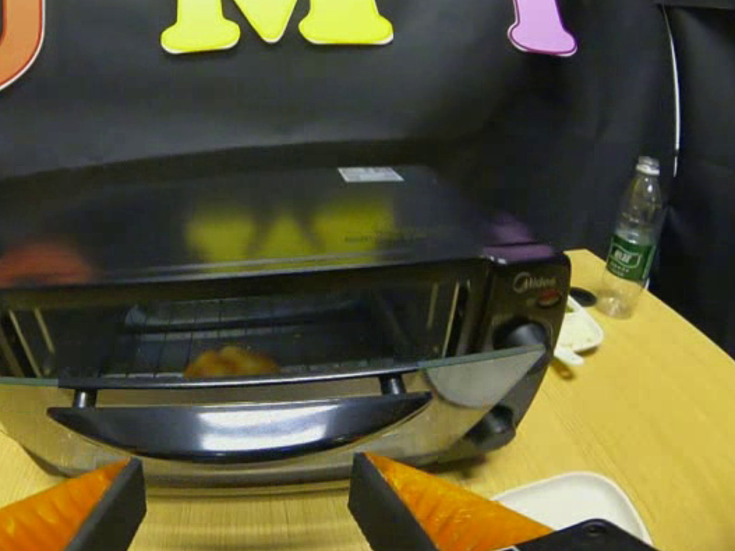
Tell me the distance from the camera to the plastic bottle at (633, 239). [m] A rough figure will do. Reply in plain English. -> About 0.45 m from the camera.
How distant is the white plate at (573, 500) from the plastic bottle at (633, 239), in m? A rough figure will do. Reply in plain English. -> They're about 0.33 m apart.
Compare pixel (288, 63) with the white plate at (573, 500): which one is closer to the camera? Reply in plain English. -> Pretty sure it's the white plate at (573, 500).
